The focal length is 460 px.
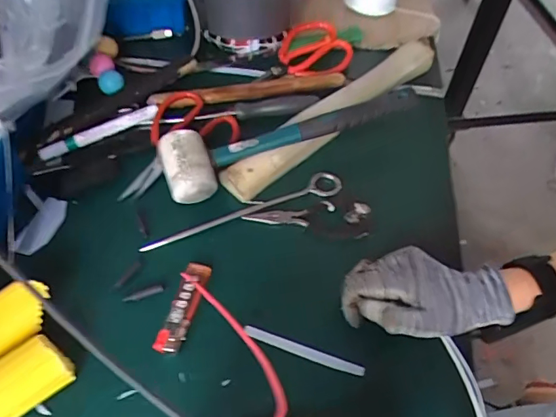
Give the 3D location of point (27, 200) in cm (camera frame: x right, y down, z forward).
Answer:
(-26.6, -0.9, 48.7)

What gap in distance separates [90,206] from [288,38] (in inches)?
15.05

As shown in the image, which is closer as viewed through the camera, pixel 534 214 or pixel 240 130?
pixel 240 130

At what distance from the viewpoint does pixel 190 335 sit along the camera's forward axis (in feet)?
1.340

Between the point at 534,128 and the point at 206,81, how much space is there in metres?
1.310

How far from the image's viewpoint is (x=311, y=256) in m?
0.465

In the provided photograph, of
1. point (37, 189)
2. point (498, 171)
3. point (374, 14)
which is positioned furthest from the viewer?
point (498, 171)

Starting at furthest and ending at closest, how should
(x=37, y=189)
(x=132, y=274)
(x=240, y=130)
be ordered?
(x=240, y=130), (x=37, y=189), (x=132, y=274)

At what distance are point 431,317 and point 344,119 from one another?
239 millimetres

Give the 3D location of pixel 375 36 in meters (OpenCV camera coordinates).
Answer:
(0.148, -0.261, 0.696)

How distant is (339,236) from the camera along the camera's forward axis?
1.553ft

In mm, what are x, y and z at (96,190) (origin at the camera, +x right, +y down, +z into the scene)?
(-201, -20, 506)

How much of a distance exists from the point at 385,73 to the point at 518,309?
1.126ft

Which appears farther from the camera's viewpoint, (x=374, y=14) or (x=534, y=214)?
(x=534, y=214)

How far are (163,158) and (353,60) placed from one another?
314mm

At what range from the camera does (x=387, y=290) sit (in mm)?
390

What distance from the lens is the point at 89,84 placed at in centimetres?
55.5

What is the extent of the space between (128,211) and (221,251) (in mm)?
114

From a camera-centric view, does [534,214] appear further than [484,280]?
Yes

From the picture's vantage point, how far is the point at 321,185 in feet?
1.673

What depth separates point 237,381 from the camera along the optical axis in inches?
15.42

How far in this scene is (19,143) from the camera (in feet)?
1.610

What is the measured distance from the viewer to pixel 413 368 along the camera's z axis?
0.398 m
